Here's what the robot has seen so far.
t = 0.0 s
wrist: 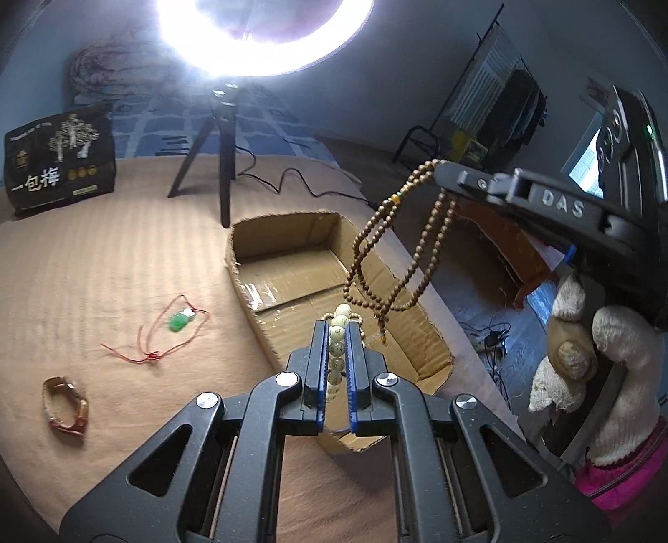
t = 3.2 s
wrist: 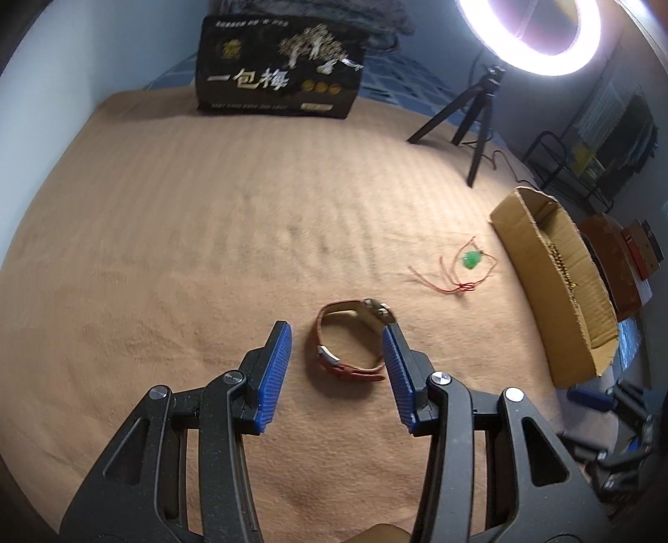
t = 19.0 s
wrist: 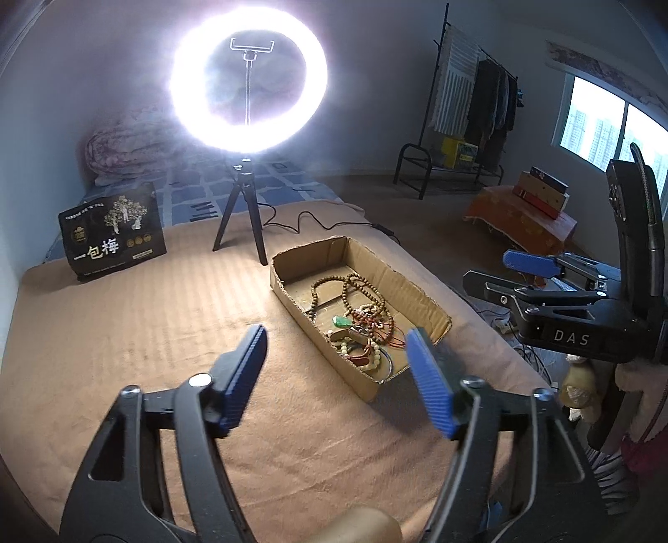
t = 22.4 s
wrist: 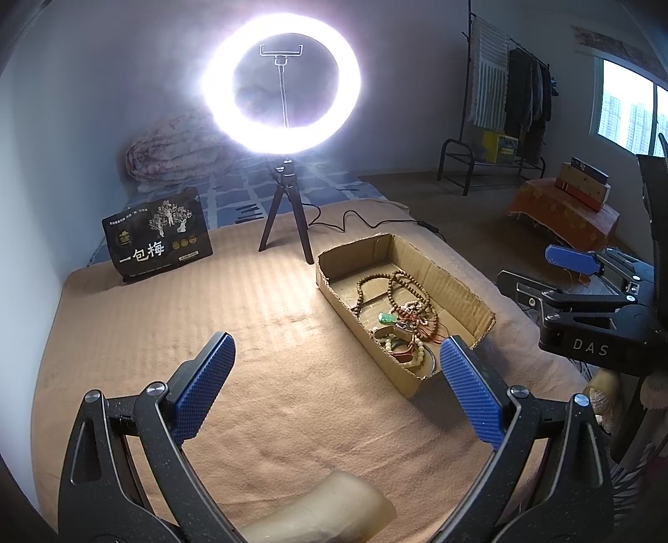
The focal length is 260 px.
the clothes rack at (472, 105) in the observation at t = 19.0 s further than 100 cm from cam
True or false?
True.
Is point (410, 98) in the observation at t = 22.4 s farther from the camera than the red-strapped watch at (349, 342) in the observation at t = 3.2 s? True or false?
True.
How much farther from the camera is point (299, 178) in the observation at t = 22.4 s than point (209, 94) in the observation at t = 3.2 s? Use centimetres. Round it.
69
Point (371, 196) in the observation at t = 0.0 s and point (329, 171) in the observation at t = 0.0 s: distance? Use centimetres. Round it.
78
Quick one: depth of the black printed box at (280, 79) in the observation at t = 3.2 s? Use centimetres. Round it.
28
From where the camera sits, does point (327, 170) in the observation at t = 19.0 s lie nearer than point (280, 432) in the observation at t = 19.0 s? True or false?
False.
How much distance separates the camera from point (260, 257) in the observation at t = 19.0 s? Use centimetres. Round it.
49
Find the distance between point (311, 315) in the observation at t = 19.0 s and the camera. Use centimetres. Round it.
39
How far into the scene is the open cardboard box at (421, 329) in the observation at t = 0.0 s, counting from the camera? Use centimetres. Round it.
29
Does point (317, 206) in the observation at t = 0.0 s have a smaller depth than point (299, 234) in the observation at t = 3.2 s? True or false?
False.
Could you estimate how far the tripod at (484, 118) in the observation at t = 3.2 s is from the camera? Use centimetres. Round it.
30
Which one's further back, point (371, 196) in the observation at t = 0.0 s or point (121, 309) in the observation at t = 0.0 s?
point (371, 196) in the observation at t = 0.0 s
